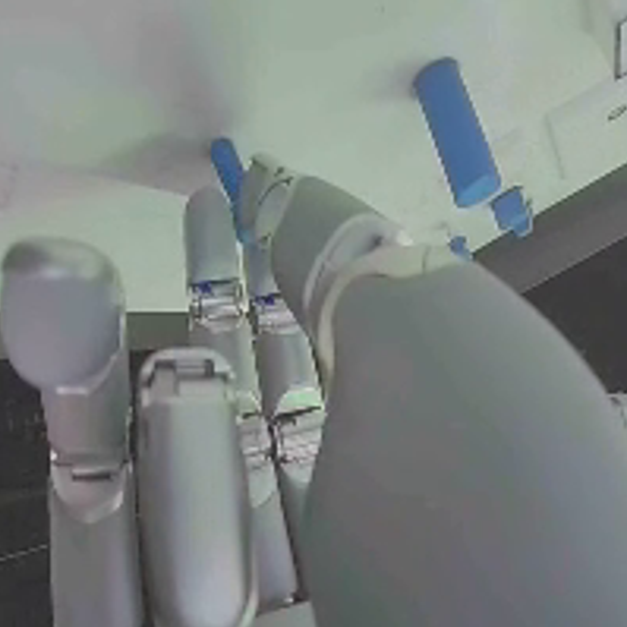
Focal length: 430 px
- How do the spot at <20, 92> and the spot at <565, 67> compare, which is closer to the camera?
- the spot at <20, 92>
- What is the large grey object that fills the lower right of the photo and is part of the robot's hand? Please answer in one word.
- Thumb
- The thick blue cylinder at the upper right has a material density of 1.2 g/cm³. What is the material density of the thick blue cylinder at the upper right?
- It is 1.2 g/cm³.
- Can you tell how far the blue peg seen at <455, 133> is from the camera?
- 124 millimeters
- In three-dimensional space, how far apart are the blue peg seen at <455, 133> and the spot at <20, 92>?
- 126 millimeters
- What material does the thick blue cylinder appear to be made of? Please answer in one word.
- Plastic
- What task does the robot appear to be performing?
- The robot appears to be grasping a thin blue object with its fingers.
